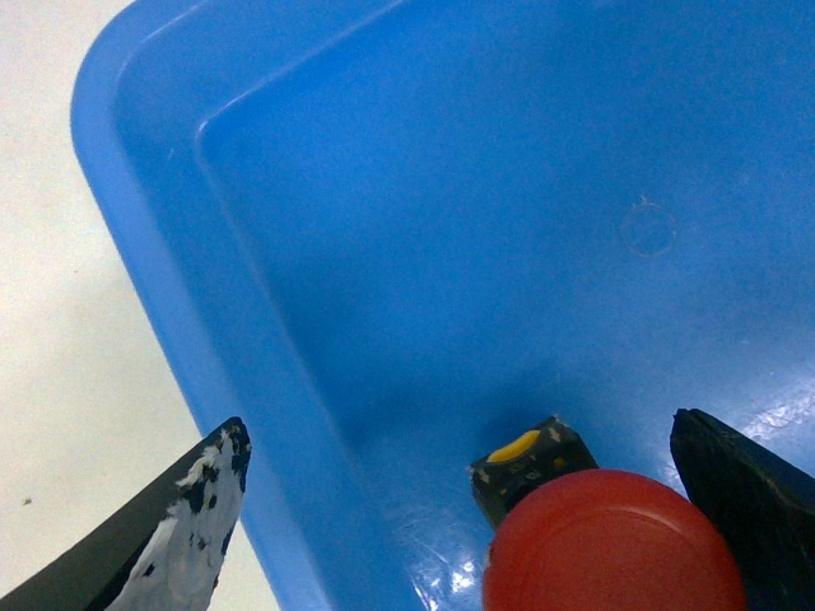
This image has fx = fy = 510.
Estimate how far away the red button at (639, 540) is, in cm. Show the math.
True size ≈ 3.4 cm
Opposite edges: (494, 540), (722, 540)
Size in the image = 722 - 494 = 228 px
Distance = focal length × true size / size in the image = 510 × 3.4 / 228 = 7.6 cm
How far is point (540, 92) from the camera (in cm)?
16.4
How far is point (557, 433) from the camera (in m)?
0.115
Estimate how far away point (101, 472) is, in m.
0.171
